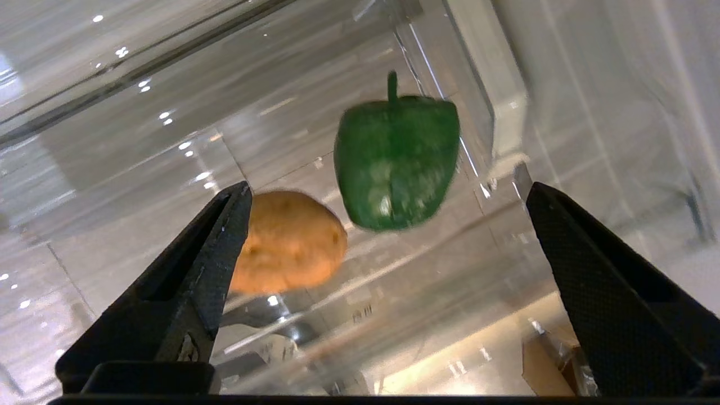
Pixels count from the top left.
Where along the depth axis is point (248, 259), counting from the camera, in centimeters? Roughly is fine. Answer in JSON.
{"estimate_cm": 20}

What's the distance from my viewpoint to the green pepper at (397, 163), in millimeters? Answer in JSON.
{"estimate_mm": 188}

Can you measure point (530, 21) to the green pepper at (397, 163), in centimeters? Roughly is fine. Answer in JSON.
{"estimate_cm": 10}

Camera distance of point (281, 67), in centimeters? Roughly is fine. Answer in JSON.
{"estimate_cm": 30}

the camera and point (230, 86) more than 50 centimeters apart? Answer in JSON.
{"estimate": false}

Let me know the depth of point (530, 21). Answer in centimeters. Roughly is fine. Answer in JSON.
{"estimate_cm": 19}

